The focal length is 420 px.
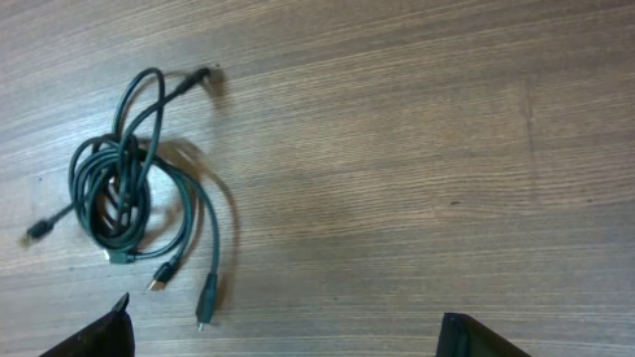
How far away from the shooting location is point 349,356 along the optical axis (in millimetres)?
353

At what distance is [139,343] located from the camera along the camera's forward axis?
39.6 centimetres

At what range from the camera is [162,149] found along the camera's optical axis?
40.0 centimetres

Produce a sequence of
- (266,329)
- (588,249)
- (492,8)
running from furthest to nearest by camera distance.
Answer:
(266,329) > (492,8) > (588,249)

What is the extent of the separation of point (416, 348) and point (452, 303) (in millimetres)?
47

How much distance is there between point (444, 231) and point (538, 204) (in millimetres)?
71

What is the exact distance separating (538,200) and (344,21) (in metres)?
0.213

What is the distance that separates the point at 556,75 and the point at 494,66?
0.045 m

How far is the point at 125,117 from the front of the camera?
1.348 feet

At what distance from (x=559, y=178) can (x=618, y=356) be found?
5.20 inches

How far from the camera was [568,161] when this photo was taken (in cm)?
32.4

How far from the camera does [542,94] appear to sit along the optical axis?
1.083 feet

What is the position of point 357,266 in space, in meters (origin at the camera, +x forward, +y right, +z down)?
(0.354, 0.033, 0.074)

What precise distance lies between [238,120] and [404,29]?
0.164m

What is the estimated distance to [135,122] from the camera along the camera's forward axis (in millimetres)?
392

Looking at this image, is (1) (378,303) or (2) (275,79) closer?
(1) (378,303)

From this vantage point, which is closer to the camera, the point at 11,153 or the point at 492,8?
the point at 492,8

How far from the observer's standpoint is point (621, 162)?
316 millimetres

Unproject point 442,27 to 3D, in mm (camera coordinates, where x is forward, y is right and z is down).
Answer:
(348, 101, -123)

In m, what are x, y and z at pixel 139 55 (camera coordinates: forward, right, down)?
(0.411, -0.179, -0.124)

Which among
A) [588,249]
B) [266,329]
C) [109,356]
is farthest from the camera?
[266,329]

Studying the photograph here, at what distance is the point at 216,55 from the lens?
1.286ft

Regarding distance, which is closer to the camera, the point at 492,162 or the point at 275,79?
the point at 492,162
